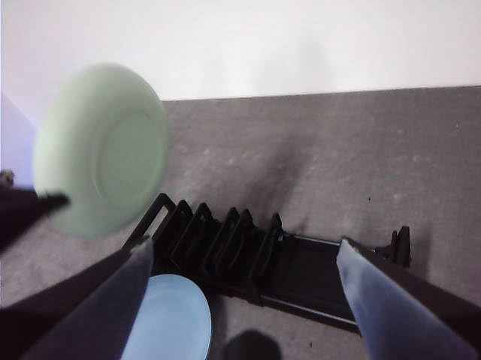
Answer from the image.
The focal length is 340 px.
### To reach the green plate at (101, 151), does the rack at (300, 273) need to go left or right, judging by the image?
Left.

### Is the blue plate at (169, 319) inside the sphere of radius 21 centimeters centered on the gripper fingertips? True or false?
False.

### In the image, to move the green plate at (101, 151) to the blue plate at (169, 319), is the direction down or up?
Down.

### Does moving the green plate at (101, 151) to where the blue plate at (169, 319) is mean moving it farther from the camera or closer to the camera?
Farther.

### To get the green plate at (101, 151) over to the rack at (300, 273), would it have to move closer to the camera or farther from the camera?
Farther.

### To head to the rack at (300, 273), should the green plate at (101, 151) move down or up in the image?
Down.

